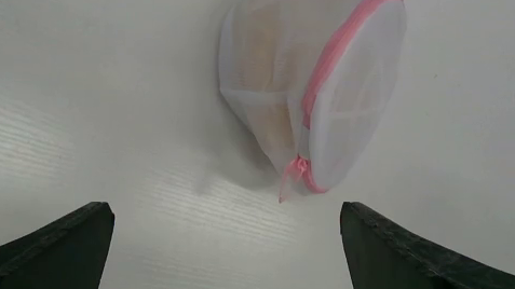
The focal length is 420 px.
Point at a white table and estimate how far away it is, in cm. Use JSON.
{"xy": [56, 62], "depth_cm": 31.5}
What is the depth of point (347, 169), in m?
0.34
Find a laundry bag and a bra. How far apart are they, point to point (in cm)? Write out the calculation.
Laundry bag: at (314, 78), depth ~ 27.7 cm
Bra: at (266, 41), depth ~ 31.8 cm
Difference in the image plane ~ 4.7 cm
Depth difference = 31.8 - 27.7 = 4.1 cm
Total distance = sqrt(difference in the image plane**2 + depth difference**2) = sqrt(4.7**2 + 4.1**2) = 6.2 cm
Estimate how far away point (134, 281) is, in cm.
33.3
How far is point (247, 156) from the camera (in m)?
0.39
